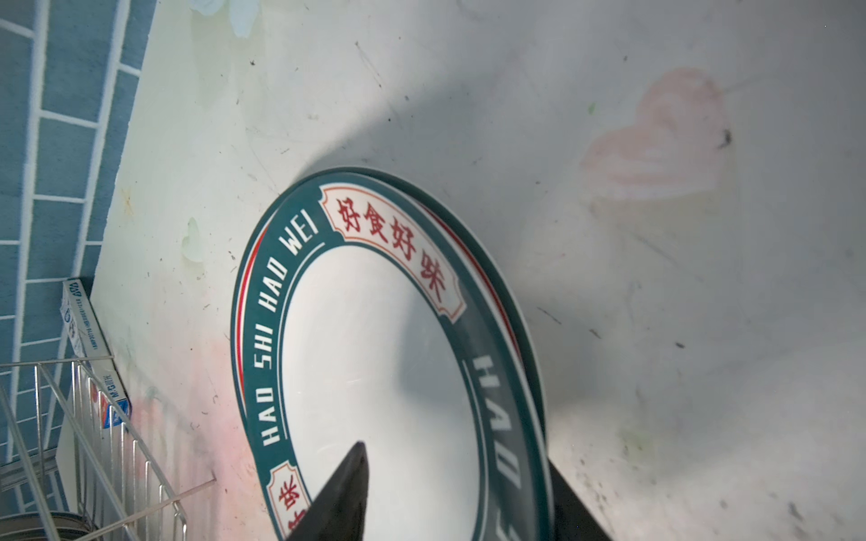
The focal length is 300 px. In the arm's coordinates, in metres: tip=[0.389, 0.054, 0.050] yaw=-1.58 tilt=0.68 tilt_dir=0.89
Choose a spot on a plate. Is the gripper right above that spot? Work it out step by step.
Plate: at (374, 354)
Where the gripper would land: (467, 426)
Error right in the picture ≈ -0.046 m
Error up in the picture ≈ 0.019 m
Picture right, in the arm's axes = (cos(yaw), sin(yaw)) = (cos(-1.58), sin(-1.58)) = (-0.009, -1.000)
Picture up, in the arm's axes = (-sin(yaw), cos(yaw)) = (1.000, -0.009)
Move = error right × picture right + error up × picture up = -0.046 × (-0.009, -1.000) + 0.019 × (1.000, -0.009) = (0.019, 0.046) m
Goal = tip + move = (0.389, 0.054) + (0.019, 0.046) = (0.408, 0.100) m
Length of the move = √(0.019² + 0.046²) = 0.050 m
Lined up (within 0.02 m)? 0.050 ≥ 0.02, so no
